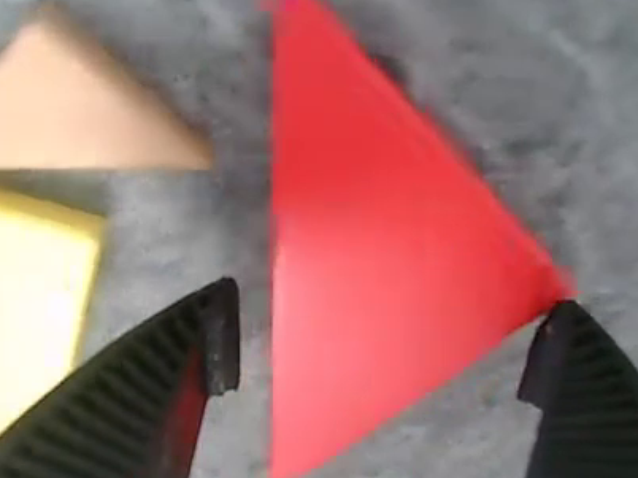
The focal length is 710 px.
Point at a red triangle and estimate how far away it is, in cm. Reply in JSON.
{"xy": [405, 269], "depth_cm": 11.8}
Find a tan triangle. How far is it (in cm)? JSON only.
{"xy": [56, 105], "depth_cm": 11.5}
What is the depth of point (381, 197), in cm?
11.5
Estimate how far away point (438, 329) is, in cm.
12.1
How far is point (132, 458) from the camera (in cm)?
8.7
